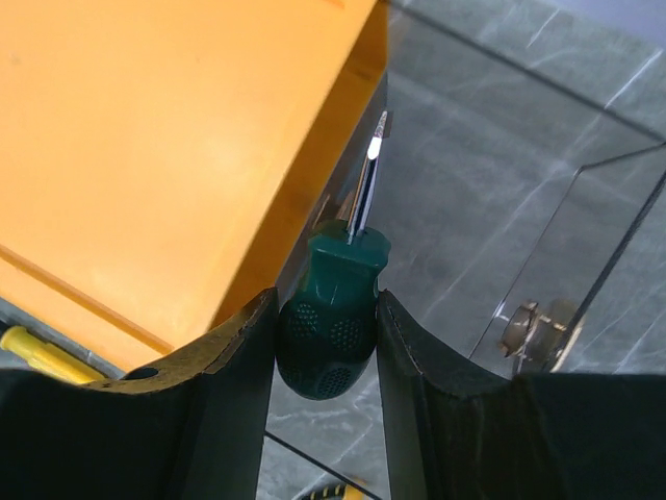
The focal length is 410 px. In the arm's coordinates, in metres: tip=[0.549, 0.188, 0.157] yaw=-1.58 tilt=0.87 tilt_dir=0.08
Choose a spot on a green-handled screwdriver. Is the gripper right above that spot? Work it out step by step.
Green-handled screwdriver: pixel (327, 327)
Spot straight below the gripper: (326, 298)
Gap right in the picture ≈ 0.003 m
Gap up in the picture ≈ -0.006 m
Picture right, in the arm's axes = (cos(yaw), sin(yaw)) = (cos(-1.58), sin(-1.58)) = (-0.009, -1.000)
Picture up, in the arm's axes = (-sin(yaw), cos(yaw)) = (1.000, -0.009)
Move = gap right · picture right + gap up · picture up = 0.003 · (-0.009, -1.000) + (-0.006) · (1.000, -0.009) = (-0.006, -0.003) m
Goal = tip + move = (0.549, 0.188) + (-0.006, -0.003) = (0.543, 0.185) m
Distance to move = √((-0.006)² + (-0.003)²) = 0.007 m
Lined up (within 0.02 m)? 0.007 < 0.02, so yes
